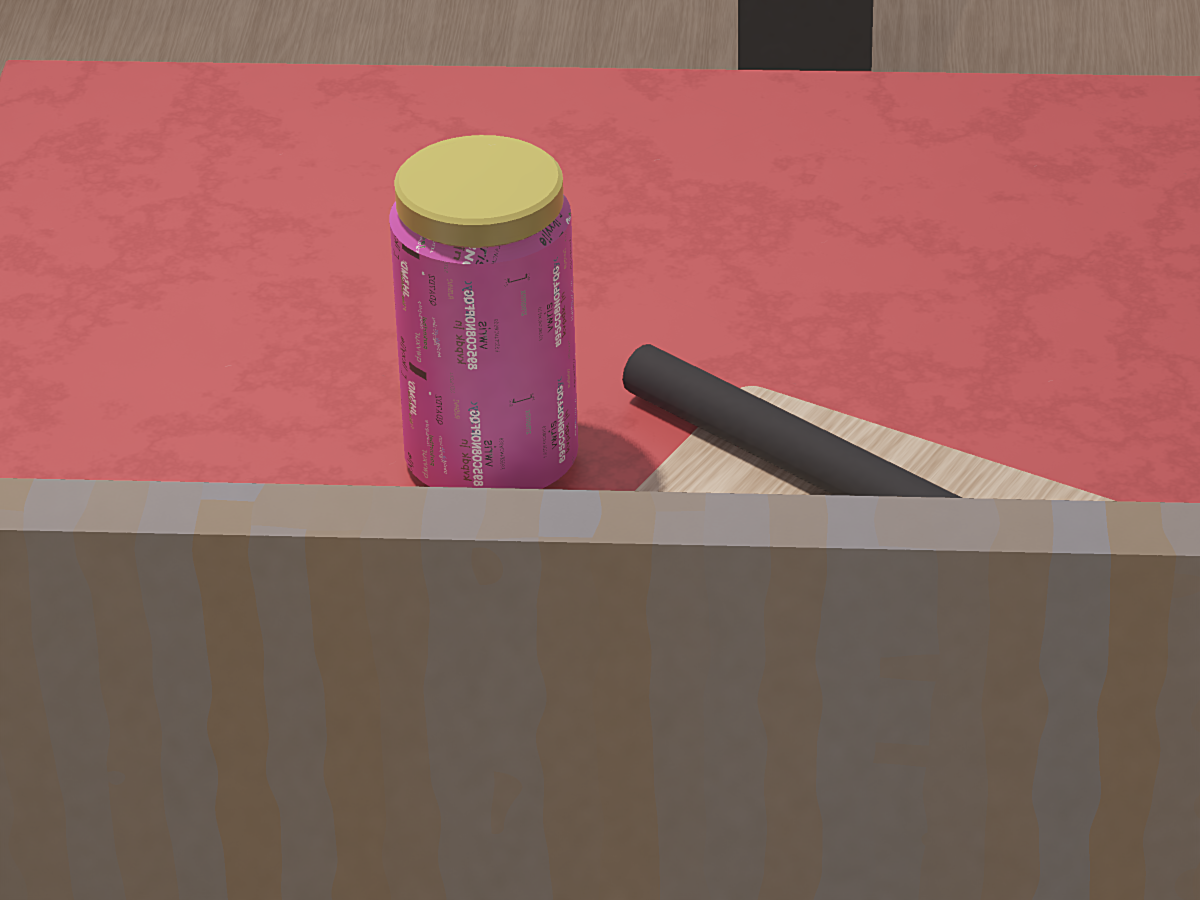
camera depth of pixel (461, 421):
5.5 ft
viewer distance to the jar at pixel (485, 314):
5.4 ft
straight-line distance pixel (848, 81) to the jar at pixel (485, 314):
1.4 ft
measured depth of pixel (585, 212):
6.2 ft
